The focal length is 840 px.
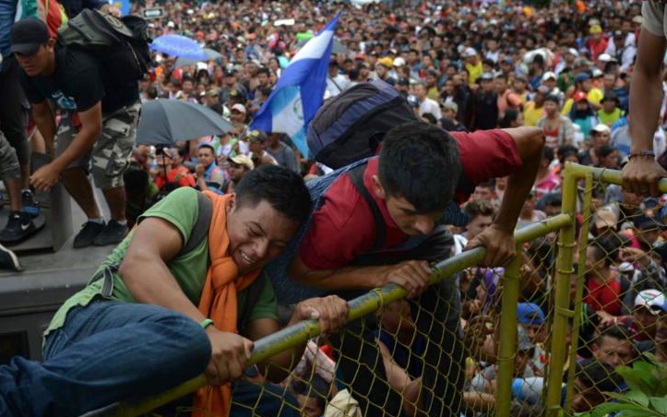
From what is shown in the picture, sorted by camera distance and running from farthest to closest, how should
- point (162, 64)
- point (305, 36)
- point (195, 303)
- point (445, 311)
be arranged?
point (162, 64) > point (305, 36) > point (445, 311) > point (195, 303)

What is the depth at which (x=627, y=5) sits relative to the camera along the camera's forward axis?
87.2 ft

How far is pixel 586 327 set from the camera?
4731 mm

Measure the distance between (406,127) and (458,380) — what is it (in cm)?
107

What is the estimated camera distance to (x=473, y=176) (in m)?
3.12

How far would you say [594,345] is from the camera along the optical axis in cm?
467

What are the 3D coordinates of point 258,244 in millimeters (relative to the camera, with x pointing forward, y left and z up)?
(2690, 241, -117)

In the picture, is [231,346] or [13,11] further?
[13,11]

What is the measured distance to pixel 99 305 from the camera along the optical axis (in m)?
2.50

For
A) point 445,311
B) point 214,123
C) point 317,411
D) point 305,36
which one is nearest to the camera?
point 445,311

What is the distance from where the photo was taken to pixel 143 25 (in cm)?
507

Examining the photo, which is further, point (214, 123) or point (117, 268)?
point (214, 123)

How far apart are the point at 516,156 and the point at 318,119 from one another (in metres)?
1.08

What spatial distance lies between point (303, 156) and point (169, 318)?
9.18 metres

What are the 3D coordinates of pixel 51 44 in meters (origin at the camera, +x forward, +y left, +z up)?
(4.67, 1.62, 0.94)

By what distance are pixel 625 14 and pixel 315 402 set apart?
2284 cm

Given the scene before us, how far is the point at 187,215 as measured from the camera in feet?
8.76

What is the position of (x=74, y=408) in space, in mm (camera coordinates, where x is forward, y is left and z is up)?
(1772, 557, -431)

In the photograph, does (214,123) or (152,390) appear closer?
(152,390)

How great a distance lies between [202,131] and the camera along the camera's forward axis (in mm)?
9250

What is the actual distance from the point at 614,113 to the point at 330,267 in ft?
31.8

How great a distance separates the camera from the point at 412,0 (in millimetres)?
46387

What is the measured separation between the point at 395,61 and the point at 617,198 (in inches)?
434
